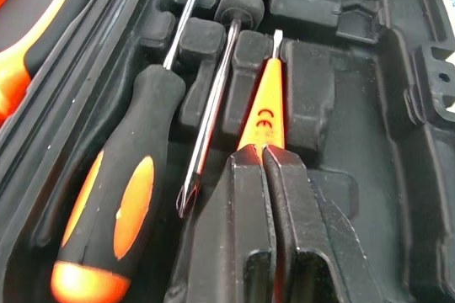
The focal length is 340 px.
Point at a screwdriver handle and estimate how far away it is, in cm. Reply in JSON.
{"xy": [107, 234], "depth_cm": 8.9}
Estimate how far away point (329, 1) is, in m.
0.160
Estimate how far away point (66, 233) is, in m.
0.090
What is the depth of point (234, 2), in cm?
14.8
